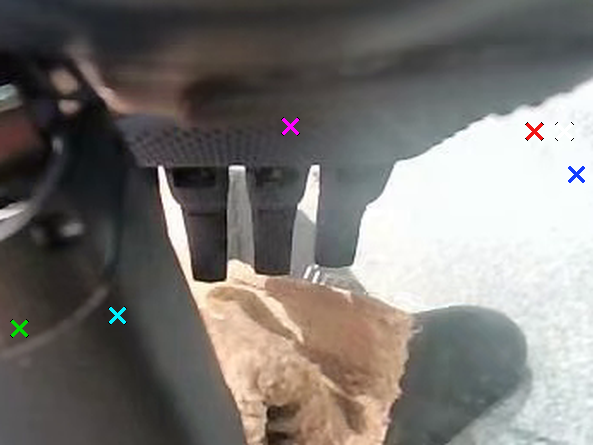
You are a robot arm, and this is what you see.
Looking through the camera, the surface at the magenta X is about 6.8 cm away.
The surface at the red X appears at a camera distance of 64.1 cm.
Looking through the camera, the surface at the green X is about 5.1 cm away.
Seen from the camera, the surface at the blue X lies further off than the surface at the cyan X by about 51.6 cm.
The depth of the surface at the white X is 61.6 cm.
